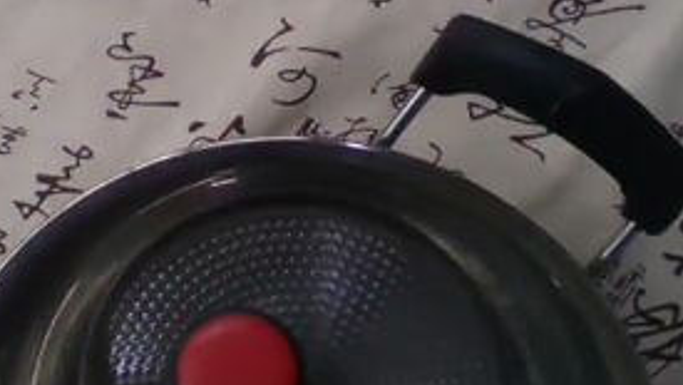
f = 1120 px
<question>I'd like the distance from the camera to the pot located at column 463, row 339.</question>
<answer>50.6 cm</answer>
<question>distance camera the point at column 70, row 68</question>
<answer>48.6 cm</answer>
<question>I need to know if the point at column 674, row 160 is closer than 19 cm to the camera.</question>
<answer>No</answer>
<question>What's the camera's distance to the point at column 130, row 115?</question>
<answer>49.0 cm</answer>
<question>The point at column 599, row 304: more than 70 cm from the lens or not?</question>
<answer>No</answer>
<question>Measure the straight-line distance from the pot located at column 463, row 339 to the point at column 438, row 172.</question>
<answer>12.4 cm</answer>
